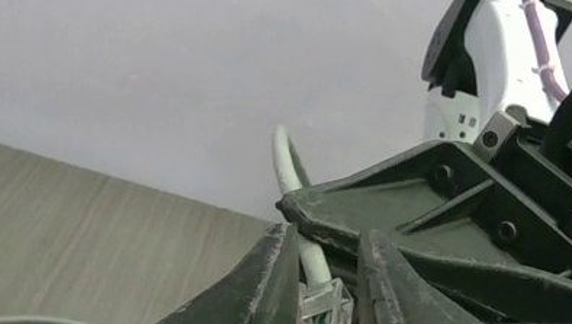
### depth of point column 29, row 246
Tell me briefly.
Depth: 710 mm.

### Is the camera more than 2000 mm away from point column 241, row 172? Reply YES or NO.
NO.

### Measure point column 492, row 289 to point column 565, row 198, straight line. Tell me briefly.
I get 55 mm.

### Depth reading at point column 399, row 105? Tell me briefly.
That's 811 mm.

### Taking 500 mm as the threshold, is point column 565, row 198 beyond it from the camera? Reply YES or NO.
NO.

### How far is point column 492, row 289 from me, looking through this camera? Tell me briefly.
It's 177 mm away.

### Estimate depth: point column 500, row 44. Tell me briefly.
Roughly 437 mm.

